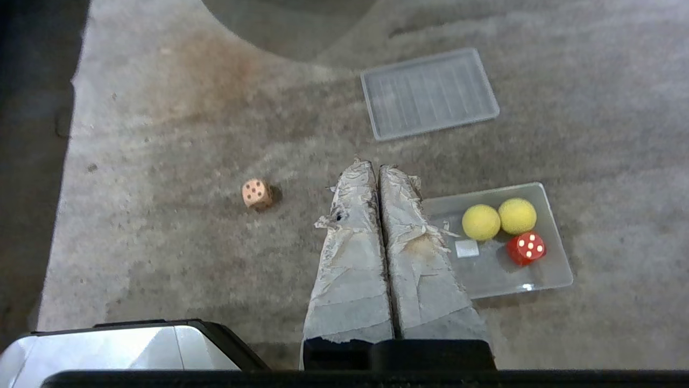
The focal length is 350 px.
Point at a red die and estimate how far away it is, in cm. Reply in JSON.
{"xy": [525, 247], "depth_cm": 59.9}
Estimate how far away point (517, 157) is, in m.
0.708
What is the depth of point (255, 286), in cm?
68.2
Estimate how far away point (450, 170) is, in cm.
71.2
